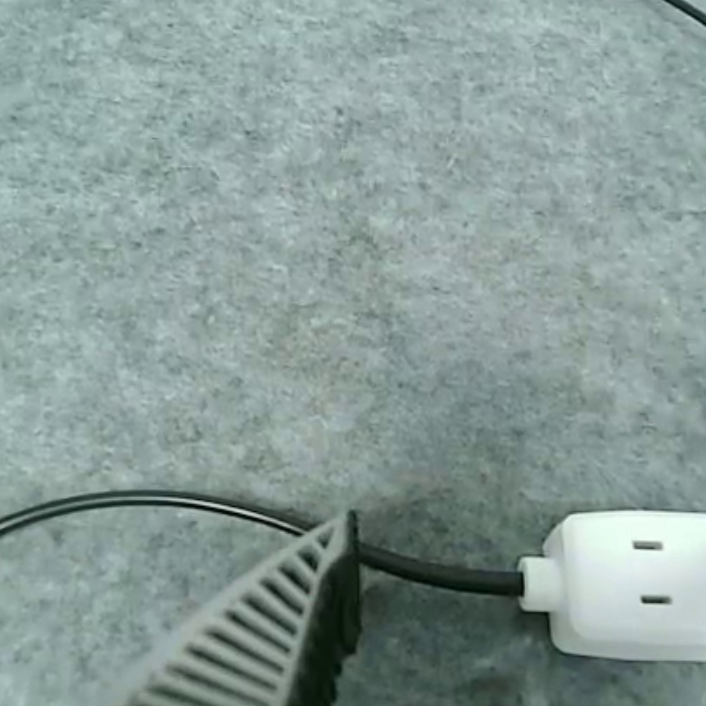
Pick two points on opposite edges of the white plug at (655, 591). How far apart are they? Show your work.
True size ≈ 3.1 cm
Opposite edges: (654, 660), (657, 514)
Apparent size = sqrt((657 - 654)^2 + (660 - 514)^2) = 146 px
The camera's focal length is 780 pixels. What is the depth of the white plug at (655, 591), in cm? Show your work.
Depth = focal length * true size / apparent size = 780 * 3.1 / 146 = 16.6 cm
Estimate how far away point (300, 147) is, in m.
0.235
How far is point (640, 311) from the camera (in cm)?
22.8
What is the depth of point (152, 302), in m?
0.200
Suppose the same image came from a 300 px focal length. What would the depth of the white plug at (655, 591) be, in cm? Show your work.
Depth = focal length * true size / apparent size = 300 * 3.1 / 146 = 6.4 cm
